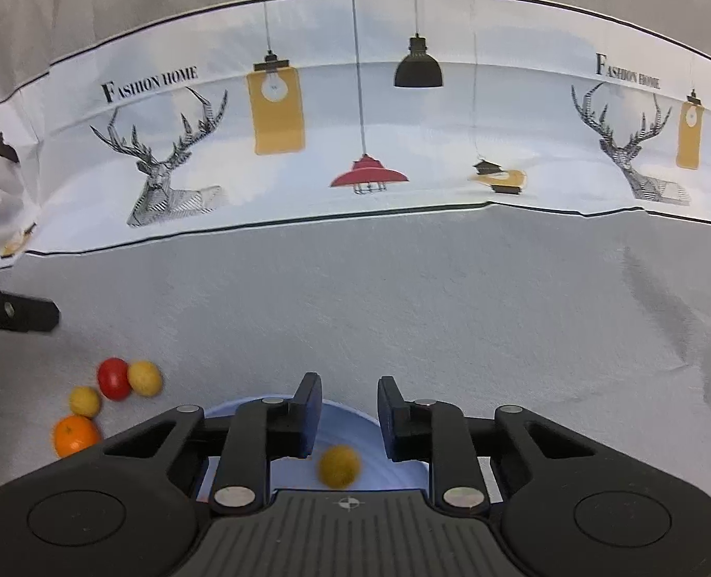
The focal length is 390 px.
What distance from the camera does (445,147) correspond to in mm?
426

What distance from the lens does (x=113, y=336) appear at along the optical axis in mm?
287

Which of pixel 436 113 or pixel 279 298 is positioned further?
pixel 436 113

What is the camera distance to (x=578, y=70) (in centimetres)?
37.0

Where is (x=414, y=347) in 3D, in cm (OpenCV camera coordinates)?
(4.2, 4.2, 27.4)

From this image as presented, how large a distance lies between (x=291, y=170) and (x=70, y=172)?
0.329 m

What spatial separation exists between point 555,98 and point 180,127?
46.9 centimetres

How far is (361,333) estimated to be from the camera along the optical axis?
0.284 m

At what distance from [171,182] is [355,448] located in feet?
1.214

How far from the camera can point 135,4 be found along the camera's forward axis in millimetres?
302

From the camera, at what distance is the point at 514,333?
0.907 feet

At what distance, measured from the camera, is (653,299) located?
28.1 cm

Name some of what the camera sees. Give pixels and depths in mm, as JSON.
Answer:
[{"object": "grey felt cloth", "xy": [406, 309], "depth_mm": 294}, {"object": "pale blue plate", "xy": [375, 461], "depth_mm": 213}, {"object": "white backdrop", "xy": [354, 117], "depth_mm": 425}, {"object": "orange", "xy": [76, 435], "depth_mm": 205}, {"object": "red fruit", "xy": [113, 378], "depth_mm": 246}]

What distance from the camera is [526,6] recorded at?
1.078 feet

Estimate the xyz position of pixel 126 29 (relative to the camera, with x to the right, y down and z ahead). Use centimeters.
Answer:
(-26.5, -30.4, 31.9)

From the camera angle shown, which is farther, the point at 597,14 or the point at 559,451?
the point at 597,14

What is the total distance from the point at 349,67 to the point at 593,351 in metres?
0.377
